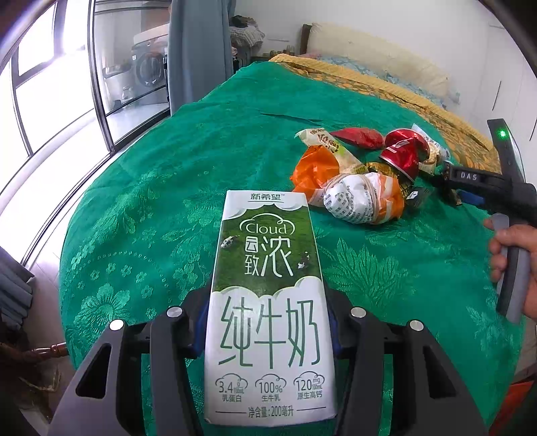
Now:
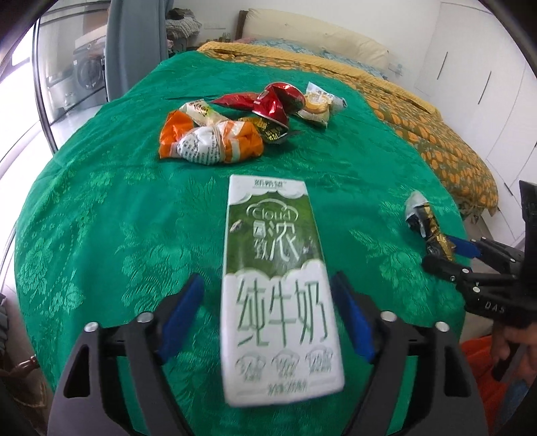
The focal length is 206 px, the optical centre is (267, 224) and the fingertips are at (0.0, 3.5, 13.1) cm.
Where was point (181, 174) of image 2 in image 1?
[329, 233]
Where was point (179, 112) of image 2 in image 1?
[324, 150]
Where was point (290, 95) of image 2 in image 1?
[424, 149]
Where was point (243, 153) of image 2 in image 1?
[391, 217]
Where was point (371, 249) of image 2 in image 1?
[477, 324]
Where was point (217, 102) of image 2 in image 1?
[339, 136]
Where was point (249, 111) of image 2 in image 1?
[367, 150]
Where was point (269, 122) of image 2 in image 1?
[399, 175]
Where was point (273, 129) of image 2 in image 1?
[403, 183]
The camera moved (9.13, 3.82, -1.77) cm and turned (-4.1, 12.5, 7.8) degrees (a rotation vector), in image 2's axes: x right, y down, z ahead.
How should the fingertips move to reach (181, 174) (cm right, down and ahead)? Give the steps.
Match in image 1: (329, 233)
Lens distortion: too large to triangulate
Depth ≈ 17.4 cm
Right of the camera ≈ -8.0 cm
Down from the camera ≈ -4.6 cm
Offset = (right, down, depth) − fingertips = (-8.0, -4.6, 17.4) − (0.0, 3.5, 13.1) = (-8.0, -8.1, 4.3) cm
Is that point where the fingertips would close? no
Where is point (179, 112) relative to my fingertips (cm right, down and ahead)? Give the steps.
Match in image 1: (324, 150)
Lens distortion: too large to triangulate
Depth ≈ 17.2 cm
Right of the camera ≈ -9.0 cm
Down from the camera ≈ -11.4 cm
Offset = (right, down, depth) − fingertips = (-9.0, -11.4, 17.2) − (0.0, 3.5, 13.1) = (-9.0, -14.9, 4.1) cm
Is that point where the fingertips would close? no
